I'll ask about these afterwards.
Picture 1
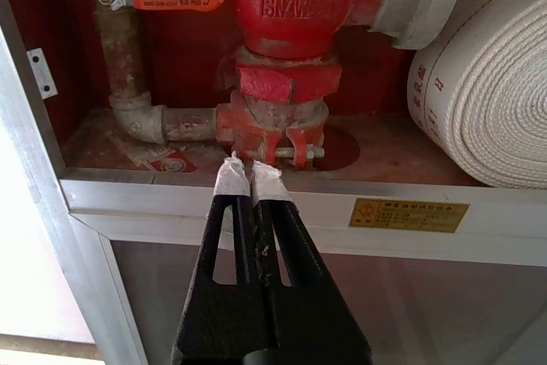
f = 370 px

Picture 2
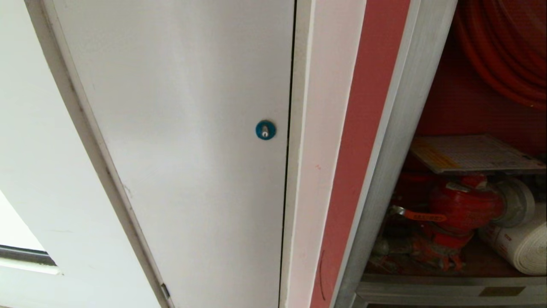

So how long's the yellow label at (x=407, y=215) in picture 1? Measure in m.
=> 0.093 m.
